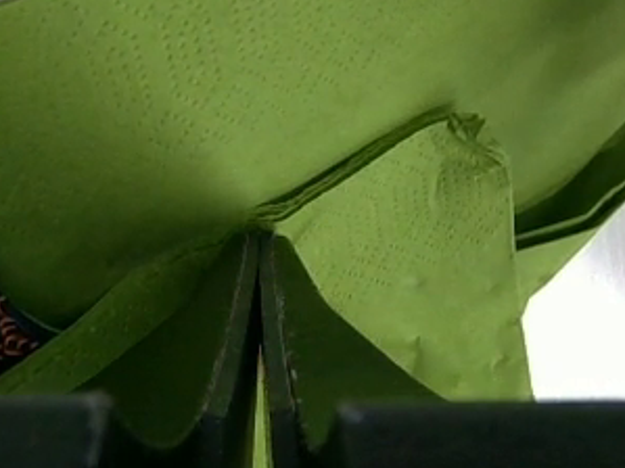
Operator: Estimate how far point (299, 157) lies from point (327, 180) in the physical scene.
Robot: 1.1 cm.
Operator: Which is farther away in this picture, point (17, 17) or point (611, 9)?
Robot: Point (611, 9).
Operator: How far is point (126, 214) from where the picture was taken?
Robot: 13.7 cm.
